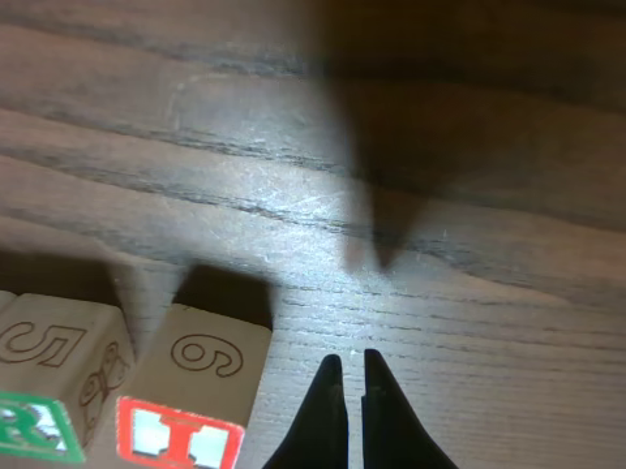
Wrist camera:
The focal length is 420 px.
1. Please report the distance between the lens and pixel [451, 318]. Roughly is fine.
11 cm
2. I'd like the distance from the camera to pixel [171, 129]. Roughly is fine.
9 cm
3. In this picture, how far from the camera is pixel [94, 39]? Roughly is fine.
8 cm
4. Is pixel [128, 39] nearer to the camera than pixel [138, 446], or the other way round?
pixel [128, 39]
